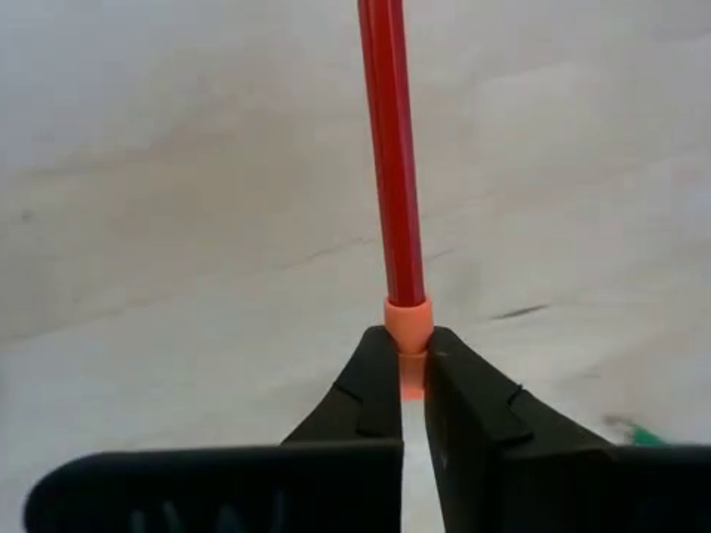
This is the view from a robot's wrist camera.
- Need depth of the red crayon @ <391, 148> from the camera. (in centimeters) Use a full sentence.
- From the viewpoint of this photo, the red crayon @ <391, 148> is 8.8 cm away.
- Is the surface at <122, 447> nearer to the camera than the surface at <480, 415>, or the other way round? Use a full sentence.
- Of the surface at <480, 415> and the surface at <122, 447>, the camera is closer to the surface at <480, 415>.
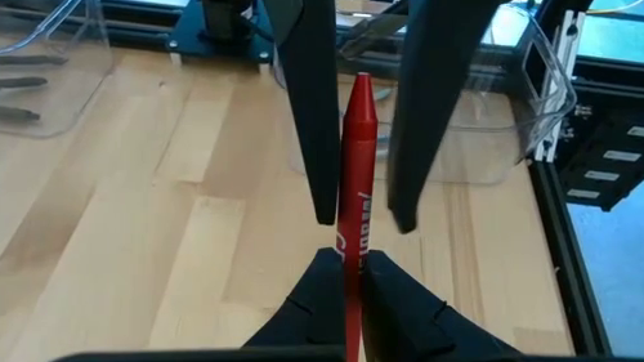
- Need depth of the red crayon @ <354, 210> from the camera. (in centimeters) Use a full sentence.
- From the viewpoint of this photo, the red crayon @ <354, 210> is 9.7 cm away.
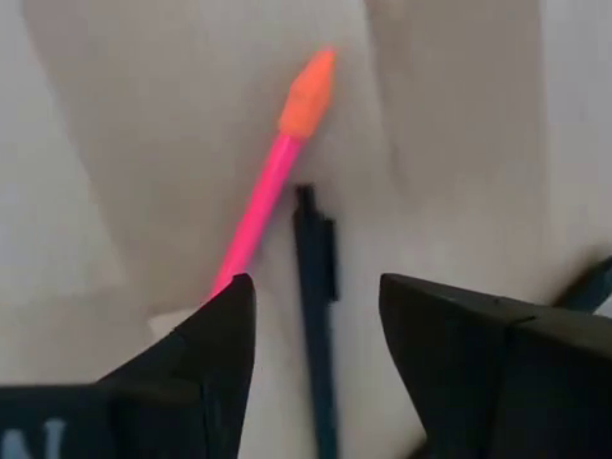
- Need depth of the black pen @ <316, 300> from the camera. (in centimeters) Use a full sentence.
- From the viewpoint of this photo, the black pen @ <316, 300> is 14.0 cm away.
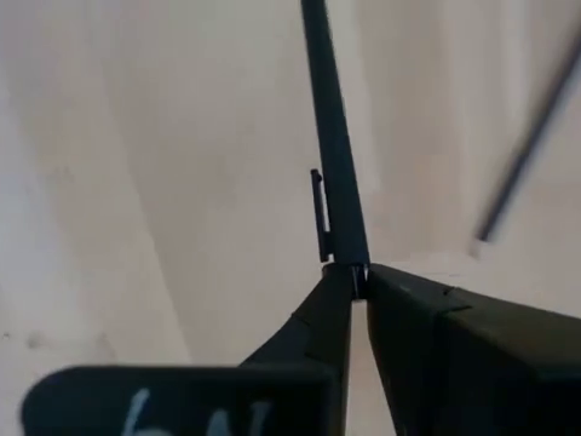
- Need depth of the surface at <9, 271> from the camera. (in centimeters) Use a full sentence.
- From the viewpoint of this photo, the surface at <9, 271> is 23.9 cm away.
